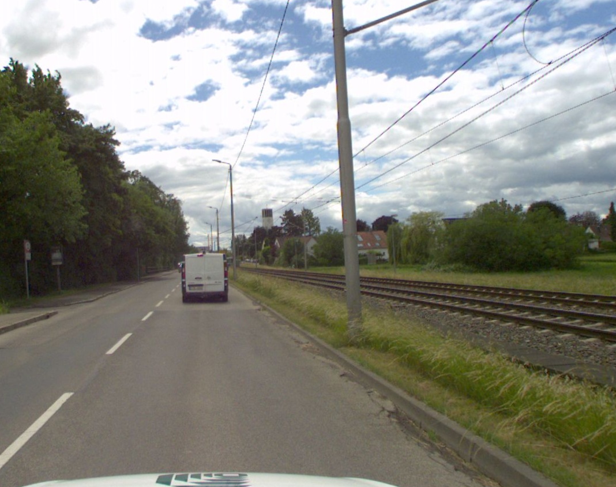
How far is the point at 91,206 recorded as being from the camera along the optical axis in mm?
38292

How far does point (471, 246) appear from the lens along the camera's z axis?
241 ft

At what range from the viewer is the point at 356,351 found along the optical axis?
29.5 ft

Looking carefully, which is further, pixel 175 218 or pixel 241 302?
pixel 175 218

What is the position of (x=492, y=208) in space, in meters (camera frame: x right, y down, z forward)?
(21.91, -4.22, 75.97)

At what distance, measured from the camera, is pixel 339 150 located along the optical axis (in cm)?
977

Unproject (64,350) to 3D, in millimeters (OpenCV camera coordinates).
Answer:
(-4576, 1988, 9781)

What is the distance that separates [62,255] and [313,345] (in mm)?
23818

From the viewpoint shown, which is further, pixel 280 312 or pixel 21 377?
pixel 280 312

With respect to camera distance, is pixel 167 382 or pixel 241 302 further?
pixel 241 302

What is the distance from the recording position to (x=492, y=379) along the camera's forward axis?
185 inches

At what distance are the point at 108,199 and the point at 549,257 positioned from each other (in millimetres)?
56078

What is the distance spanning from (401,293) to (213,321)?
1164 cm

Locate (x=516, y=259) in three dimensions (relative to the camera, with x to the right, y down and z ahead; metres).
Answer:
(23.93, 2.00, 73.64)

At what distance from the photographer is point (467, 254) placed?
7340cm

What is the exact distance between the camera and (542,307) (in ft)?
50.9

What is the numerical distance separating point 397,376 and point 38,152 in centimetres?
2295

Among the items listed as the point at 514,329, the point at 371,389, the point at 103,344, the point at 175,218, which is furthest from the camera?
the point at 175,218

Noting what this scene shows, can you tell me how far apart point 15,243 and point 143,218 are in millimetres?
21008

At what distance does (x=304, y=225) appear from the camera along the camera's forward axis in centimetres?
7547

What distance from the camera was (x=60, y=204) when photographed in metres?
27.1

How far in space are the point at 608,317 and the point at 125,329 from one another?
10.5m

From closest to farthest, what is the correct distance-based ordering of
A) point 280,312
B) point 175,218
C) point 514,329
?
point 514,329 → point 280,312 → point 175,218
